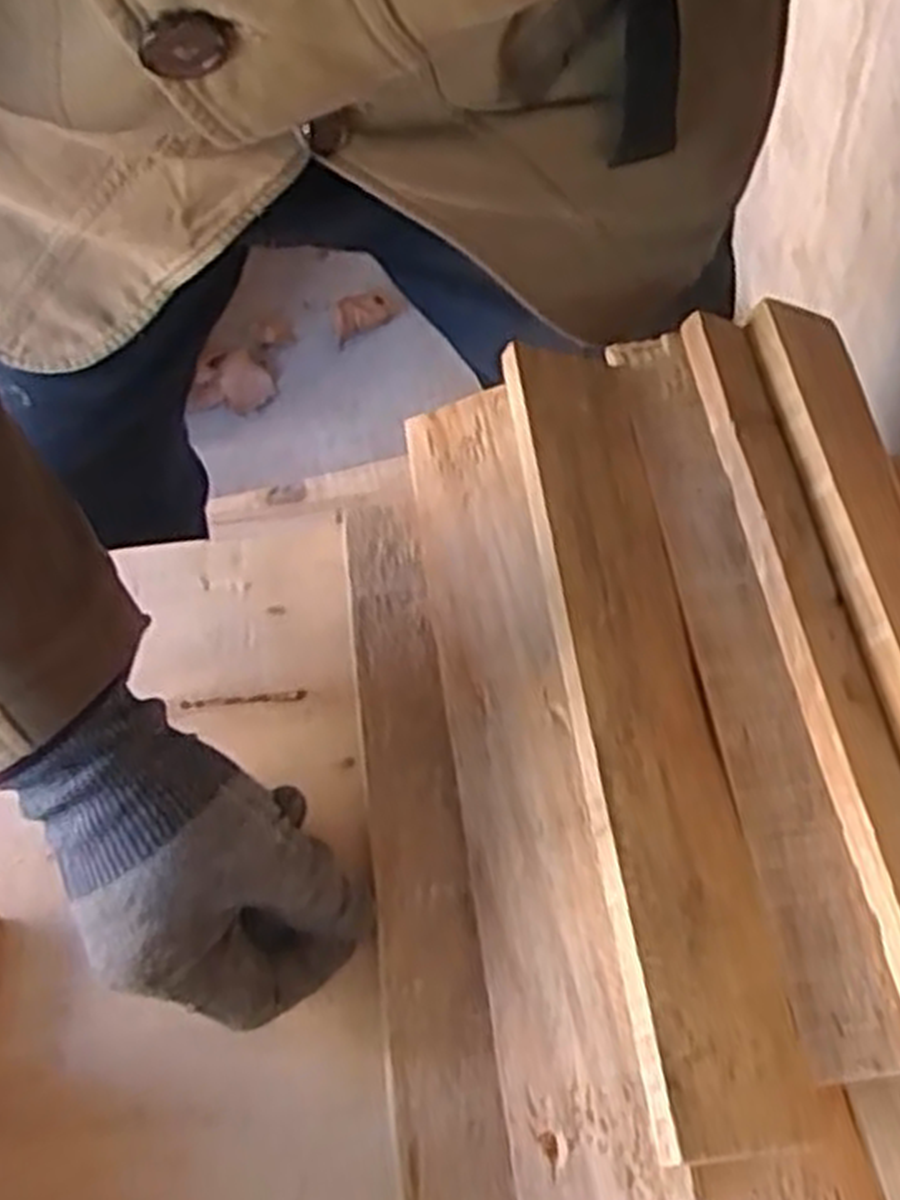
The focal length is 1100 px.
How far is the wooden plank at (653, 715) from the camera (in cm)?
45.5
